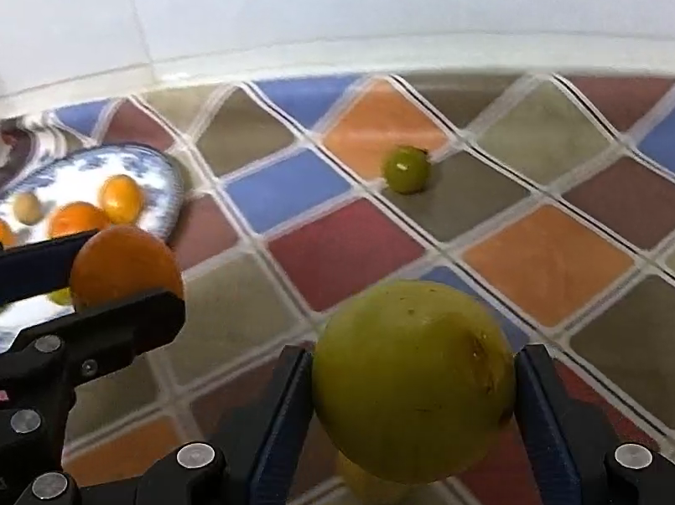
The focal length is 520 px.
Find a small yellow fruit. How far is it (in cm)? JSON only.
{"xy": [26, 206], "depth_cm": 31.2}
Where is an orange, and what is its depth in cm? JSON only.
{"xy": [123, 260], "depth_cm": 14.7}
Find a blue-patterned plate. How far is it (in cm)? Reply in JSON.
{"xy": [68, 180], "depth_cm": 35.2}
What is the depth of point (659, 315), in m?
0.224
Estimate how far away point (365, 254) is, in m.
0.274
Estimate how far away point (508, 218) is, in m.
0.286
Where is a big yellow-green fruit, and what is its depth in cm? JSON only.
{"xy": [412, 365], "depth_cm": 10.3}
